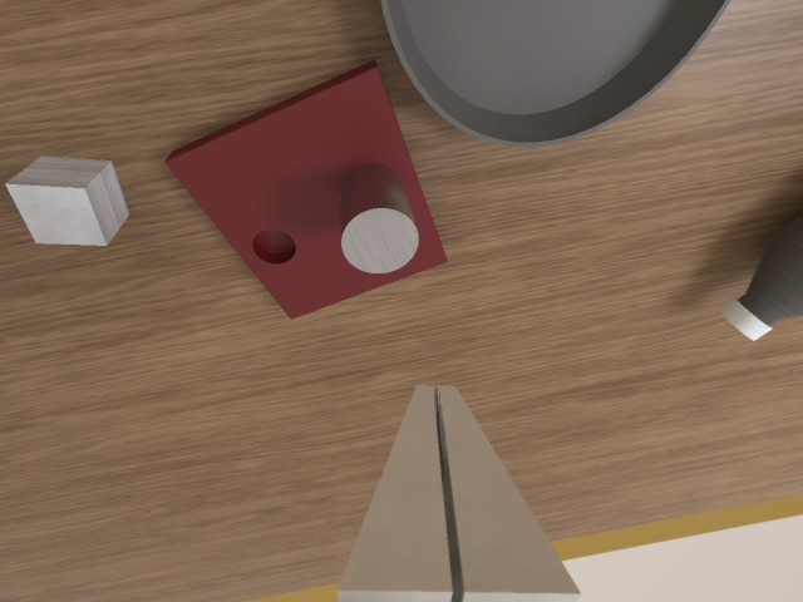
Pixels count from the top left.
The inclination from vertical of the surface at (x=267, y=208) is 90°.
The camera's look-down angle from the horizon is 48°.
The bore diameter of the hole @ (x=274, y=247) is 2.3 cm.
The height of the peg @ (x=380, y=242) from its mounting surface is 4.5 cm.
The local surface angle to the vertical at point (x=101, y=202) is 0°.
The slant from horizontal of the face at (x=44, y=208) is 0°.
